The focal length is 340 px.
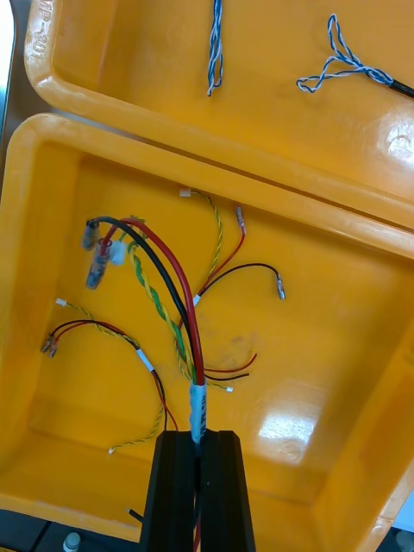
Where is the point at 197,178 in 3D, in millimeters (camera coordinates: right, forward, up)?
(-2, 200, 57)

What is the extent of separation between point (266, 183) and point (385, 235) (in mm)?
81

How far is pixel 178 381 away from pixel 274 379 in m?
0.087

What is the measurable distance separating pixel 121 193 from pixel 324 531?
362 millimetres

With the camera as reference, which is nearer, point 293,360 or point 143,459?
point 293,360

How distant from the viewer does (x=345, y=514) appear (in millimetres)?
304

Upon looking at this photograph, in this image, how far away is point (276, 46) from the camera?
23.5cm

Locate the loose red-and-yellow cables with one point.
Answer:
(106, 329)

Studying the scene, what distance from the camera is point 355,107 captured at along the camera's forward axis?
9.65 inches

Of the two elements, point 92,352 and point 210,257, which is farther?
point 92,352

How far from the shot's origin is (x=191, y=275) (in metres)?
0.283

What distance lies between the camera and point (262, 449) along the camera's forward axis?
1.091ft

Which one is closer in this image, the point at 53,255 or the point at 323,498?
the point at 53,255

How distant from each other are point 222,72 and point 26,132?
0.139 meters

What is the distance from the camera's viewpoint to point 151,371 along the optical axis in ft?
1.000

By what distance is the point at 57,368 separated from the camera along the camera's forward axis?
1.017ft

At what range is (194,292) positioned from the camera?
0.287m

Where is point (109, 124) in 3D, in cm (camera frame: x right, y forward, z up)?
(-5.1, 19.1, 8.5)
